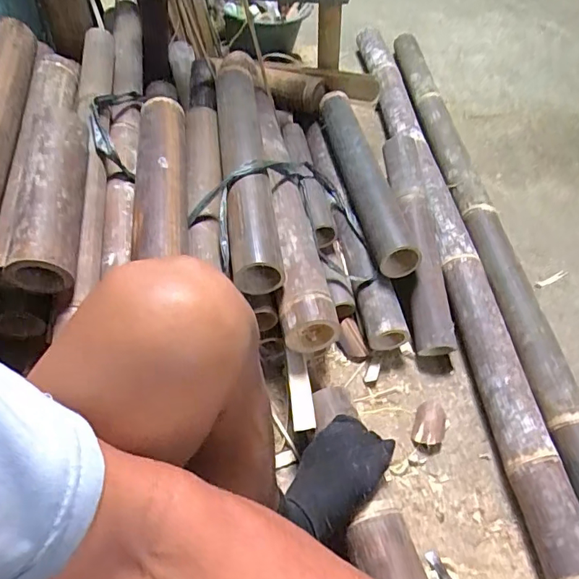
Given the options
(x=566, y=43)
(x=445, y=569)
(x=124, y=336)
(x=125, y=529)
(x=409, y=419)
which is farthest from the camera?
(x=566, y=43)

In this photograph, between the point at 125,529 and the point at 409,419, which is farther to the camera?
the point at 409,419

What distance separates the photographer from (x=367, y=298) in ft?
2.703

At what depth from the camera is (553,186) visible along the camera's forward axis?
1.144 meters

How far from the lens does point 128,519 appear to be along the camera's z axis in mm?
252

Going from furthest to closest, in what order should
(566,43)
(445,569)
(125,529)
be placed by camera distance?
1. (566,43)
2. (445,569)
3. (125,529)

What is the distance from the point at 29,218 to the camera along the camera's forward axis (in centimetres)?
63.8

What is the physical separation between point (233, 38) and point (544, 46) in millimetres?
964

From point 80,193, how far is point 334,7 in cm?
66.1

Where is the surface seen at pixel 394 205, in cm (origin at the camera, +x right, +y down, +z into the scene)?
(19.3, -15.4, 89.8)

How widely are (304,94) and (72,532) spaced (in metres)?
1.074

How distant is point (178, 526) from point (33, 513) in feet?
0.262

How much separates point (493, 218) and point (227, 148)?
534mm

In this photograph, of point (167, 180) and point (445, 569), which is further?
point (167, 180)

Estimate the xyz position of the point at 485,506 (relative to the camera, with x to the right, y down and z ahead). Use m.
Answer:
(0.277, 0.306, 0.691)

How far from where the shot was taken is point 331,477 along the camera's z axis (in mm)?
607

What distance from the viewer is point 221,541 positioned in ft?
0.881

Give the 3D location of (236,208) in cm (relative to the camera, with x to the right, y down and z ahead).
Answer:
(-8.3, -12.8, 76.8)

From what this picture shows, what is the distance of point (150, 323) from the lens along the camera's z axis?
291 mm

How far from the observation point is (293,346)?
0.728 metres

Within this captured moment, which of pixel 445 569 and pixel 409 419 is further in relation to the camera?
pixel 409 419

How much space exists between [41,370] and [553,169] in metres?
1.229

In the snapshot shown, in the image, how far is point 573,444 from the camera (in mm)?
684
